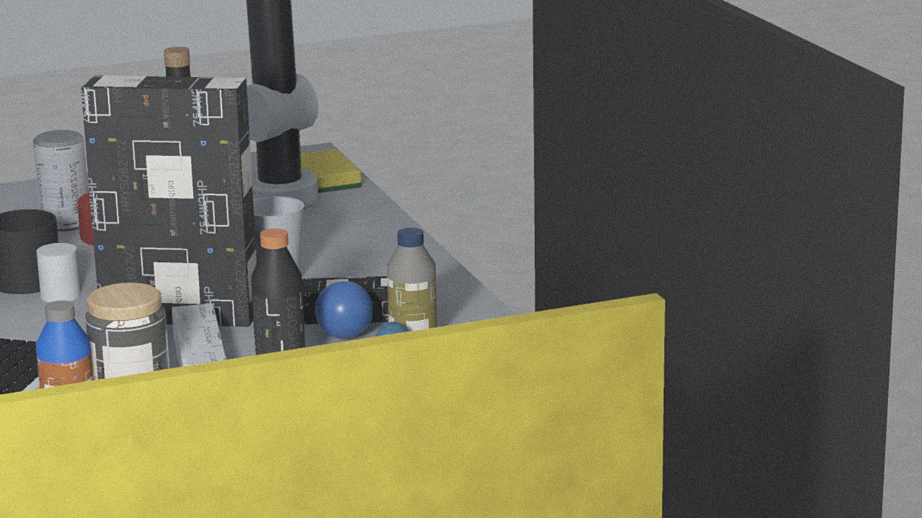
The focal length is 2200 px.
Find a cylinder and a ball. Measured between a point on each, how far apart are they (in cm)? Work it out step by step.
Cylinder: at (58, 272), depth: about 264.1 cm
Ball: at (343, 309), depth: about 249.0 cm
Difference in the image plane: about 35.3 cm
Depth difference = 264.1 - 249.0 = 15.1 cm
Total distance = sqrt(difference in the image plane^2 + depth difference^2) = sqrt(35.3^2 + 15.1^2) = 38.4 cm
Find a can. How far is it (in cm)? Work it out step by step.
Pixel: (60, 175)
Edge pixels: (57, 130), (65, 230)
Size in the image = sqrt((65 - 57)^2 + (230 - 130)^2) = 100 px
Physical size: about 13.1 cm
Depth = focal length * physical size / size in the image = 2200 * 13.1 / 100 = 288.2 cm
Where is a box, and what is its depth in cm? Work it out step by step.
Pixel: (173, 189)
Edge pixels: (163, 76), (175, 306)
Size in the image = sqrt((175 - 163)^2 + (306 - 76)^2) = 230 px
Physical size: about 27.1 cm
Depth = focal length * physical size / size in the image = 2200 * 27.1 / 230 = 259.2 cm
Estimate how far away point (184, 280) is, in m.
2.559
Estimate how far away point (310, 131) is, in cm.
639.0
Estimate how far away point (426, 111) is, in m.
6.554
